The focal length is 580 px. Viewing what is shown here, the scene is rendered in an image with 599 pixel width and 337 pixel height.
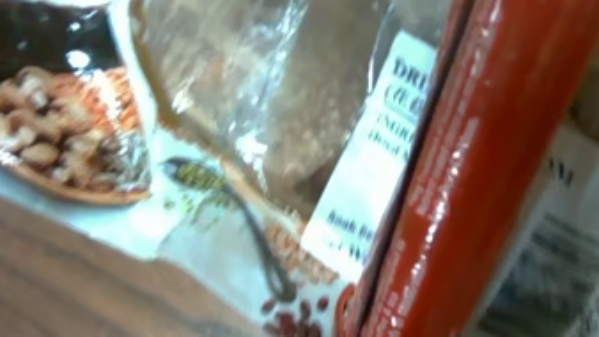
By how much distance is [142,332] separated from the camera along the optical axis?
0.519ft

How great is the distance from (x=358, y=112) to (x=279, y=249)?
0.093 ft

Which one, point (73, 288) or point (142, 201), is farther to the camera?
point (73, 288)

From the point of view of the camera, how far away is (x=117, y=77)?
11.3cm

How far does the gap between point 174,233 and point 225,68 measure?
3.3cm

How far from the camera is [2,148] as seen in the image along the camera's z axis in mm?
115

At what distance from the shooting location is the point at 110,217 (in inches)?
4.68

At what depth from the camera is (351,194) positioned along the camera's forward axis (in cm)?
9.2

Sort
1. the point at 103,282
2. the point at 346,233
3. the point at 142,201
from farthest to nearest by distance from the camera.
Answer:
the point at 103,282 → the point at 142,201 → the point at 346,233

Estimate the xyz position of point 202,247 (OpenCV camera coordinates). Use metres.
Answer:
(-0.018, 0.015, 0.110)

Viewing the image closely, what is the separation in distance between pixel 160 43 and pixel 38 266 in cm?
9.6

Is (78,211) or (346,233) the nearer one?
(346,233)

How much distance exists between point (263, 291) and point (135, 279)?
0.063 m

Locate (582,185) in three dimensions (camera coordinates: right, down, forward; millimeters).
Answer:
(41, 2, 79)

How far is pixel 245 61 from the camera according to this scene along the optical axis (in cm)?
10.3

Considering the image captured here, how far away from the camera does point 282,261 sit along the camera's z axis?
0.102 m

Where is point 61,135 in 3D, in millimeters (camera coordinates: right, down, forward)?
(-45, -6, 117)

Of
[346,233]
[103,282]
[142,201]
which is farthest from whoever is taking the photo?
[103,282]

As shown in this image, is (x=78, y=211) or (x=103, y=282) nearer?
(x=78, y=211)

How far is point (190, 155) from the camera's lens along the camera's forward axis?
0.352 feet

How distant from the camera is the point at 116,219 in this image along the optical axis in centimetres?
11.9

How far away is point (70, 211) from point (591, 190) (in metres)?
0.096

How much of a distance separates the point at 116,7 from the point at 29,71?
21 mm
